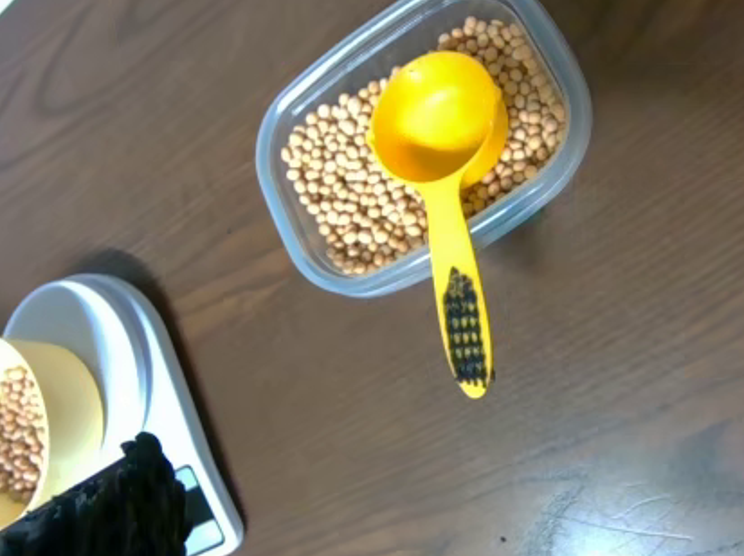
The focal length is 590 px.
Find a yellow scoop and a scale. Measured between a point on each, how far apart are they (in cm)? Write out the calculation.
Yellow scoop: pixel (440, 125), depth ≈ 28.4 cm
Scale: pixel (87, 313), depth ≈ 38.7 cm
Difference in the image plane ≈ 25.7 cm
Depth difference = 38.7 - 28.4 = 10.3 cm
Straight-line distance = sqrt(difference in the image plane^2 + depth difference^2) = sqrt(25.7^2 + 10.3^2) = 27.7 cm
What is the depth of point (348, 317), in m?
0.361
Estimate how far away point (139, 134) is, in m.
0.432
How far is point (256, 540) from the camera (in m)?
0.377
